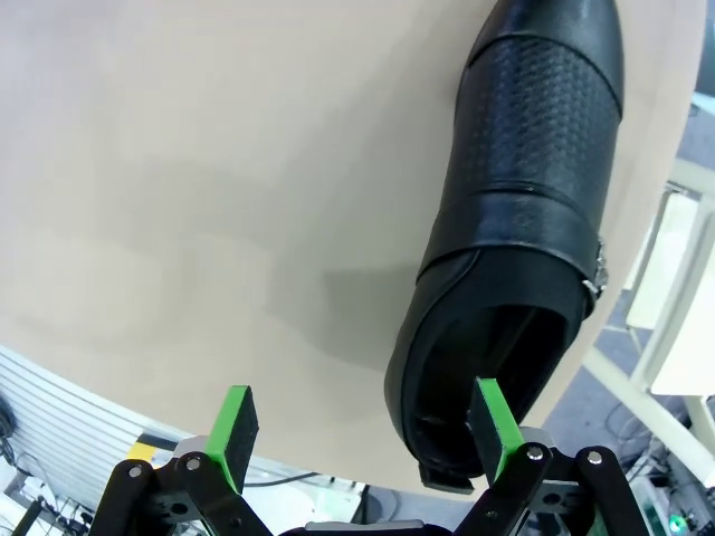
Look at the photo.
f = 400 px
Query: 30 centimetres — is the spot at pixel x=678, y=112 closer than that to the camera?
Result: Yes
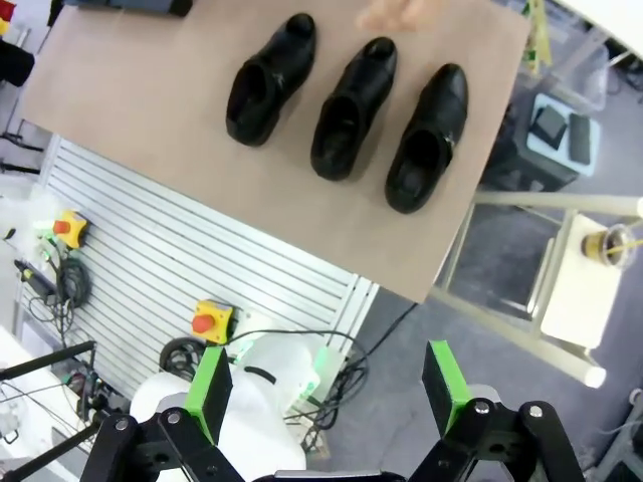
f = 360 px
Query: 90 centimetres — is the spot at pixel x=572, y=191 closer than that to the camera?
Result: No
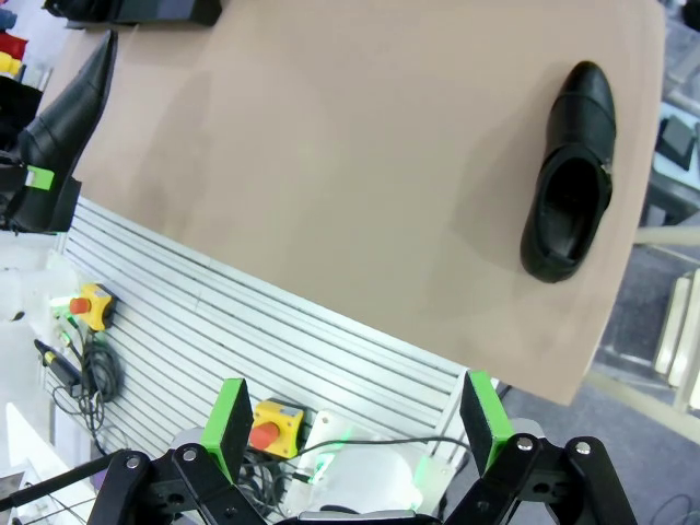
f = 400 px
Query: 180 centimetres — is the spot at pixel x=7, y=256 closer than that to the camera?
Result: Yes
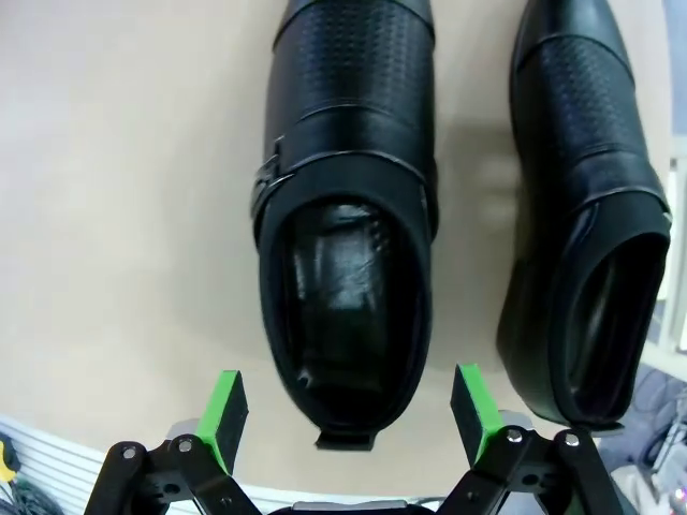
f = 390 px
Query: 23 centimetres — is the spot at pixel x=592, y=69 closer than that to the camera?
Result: Yes
